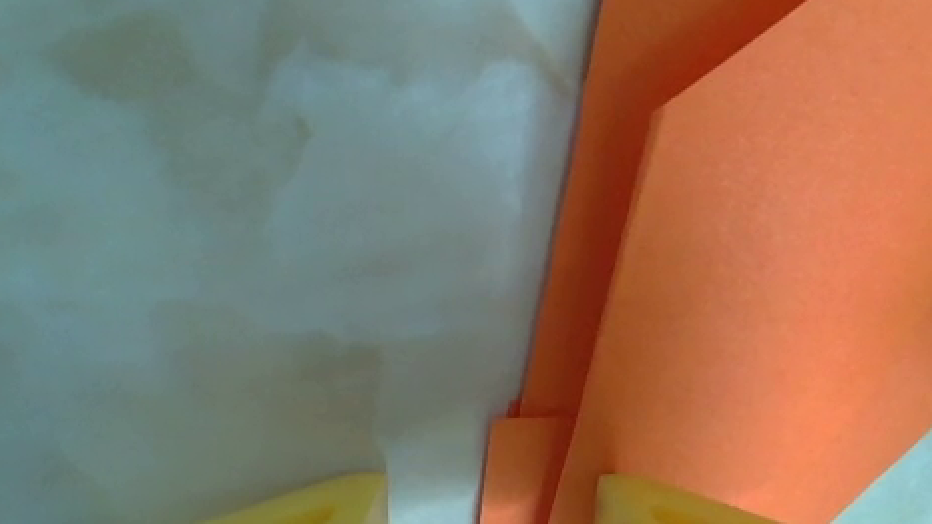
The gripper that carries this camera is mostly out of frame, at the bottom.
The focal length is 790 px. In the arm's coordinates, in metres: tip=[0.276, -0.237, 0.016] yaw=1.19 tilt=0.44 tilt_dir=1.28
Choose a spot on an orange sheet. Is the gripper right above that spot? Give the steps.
Orange sheet: pixel (833, 168)
Spot straight below the gripper: (485, 491)
Error right in the picture ≈ 0.043 m
Error up in the picture ≈ 0.038 m
Picture right, in the arm's axes = (cos(yaw), sin(yaw)) = (cos(1.19), sin(1.19)) = (0.372, 0.928)
Picture up, in the arm's axes = (-sin(yaw), cos(yaw)) = (-0.928, 0.372)
Move = error right × picture right + error up × picture up = 0.043 × (0.372, 0.928) + 0.038 × (-0.928, 0.372) = (-0.019, 0.054) m
New position = tip + move = (0.276, -0.237) + (-0.019, 0.054) = (0.257, -0.183) m
Length of the move = √((-0.019)² + 0.054²) = 0.057 m
Lined up (within 0.02 m)? 0.057 ≥ 0.02, so no
